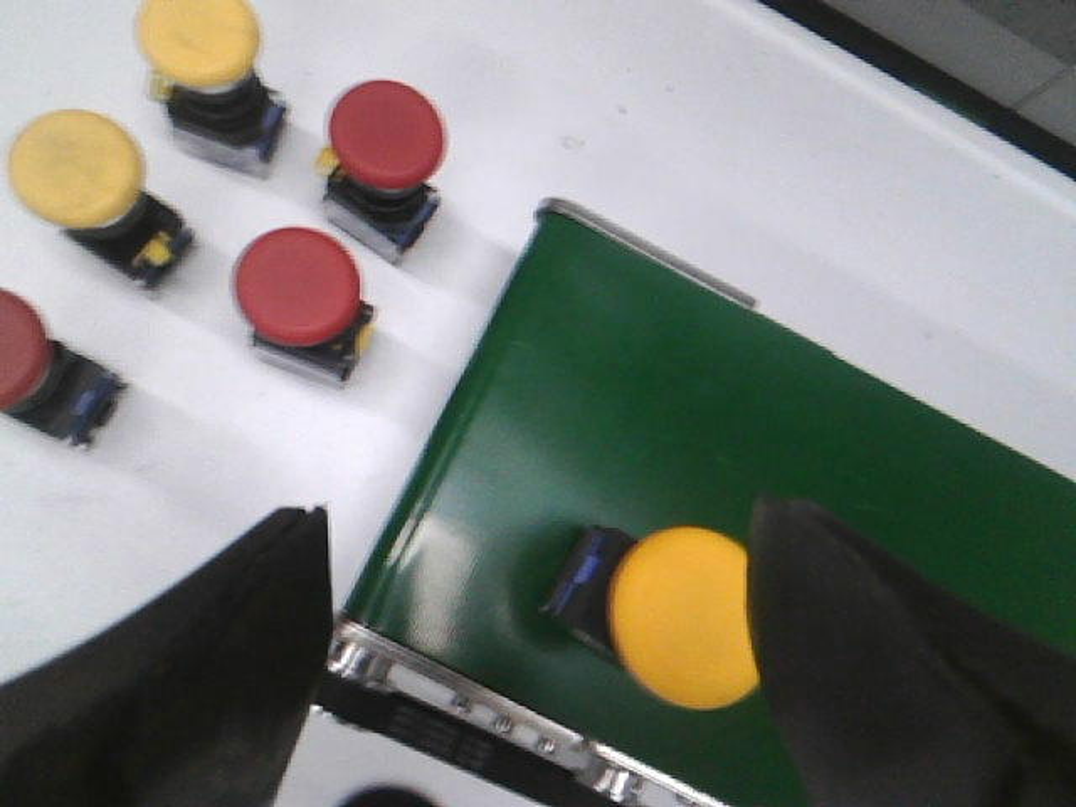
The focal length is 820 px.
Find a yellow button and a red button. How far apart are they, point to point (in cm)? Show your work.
Yellow button: pixel (678, 596), depth ~ 18.5 cm
Red button: pixel (296, 278), depth ~ 25.3 cm
Gap across the image ~ 13.1 cm
Depth gap = 25.3 - 18.5 = 6.8 cm
Total distance = sqrt(gap across the image**2 + depth gap**2) = sqrt(13.1**2 + 6.8**2) = 14.8 cm
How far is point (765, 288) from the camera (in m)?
0.365
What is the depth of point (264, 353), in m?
0.300
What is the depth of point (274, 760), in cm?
9.7
